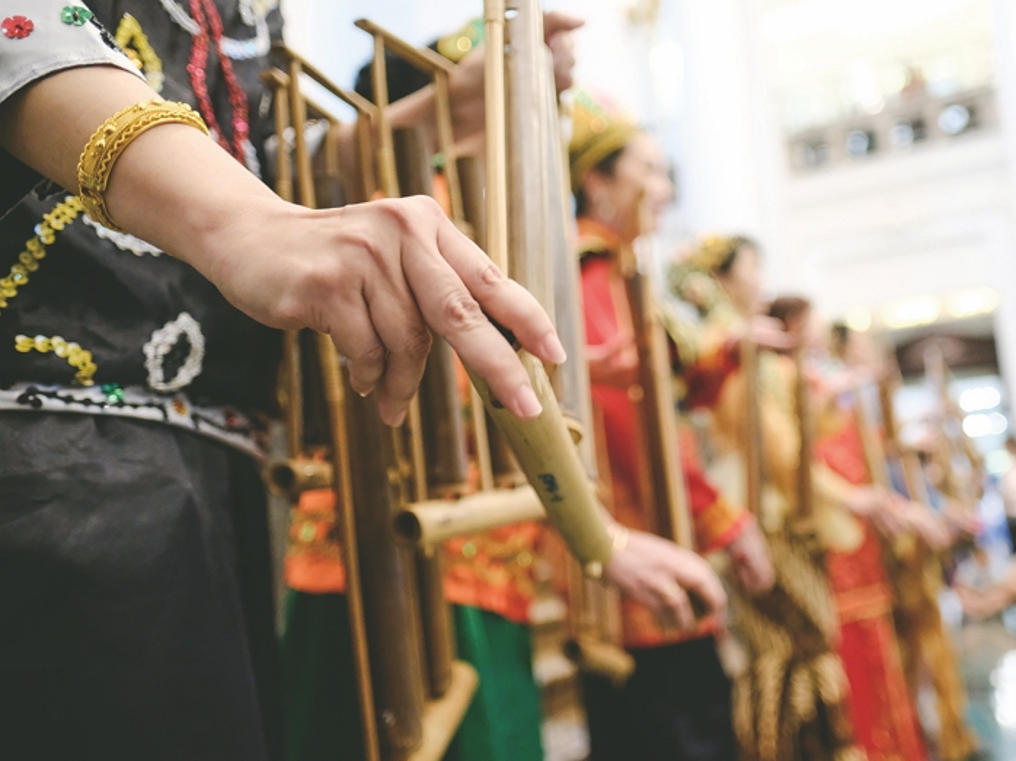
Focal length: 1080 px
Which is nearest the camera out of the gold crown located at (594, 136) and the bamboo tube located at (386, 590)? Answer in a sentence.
The nearer one is the bamboo tube.
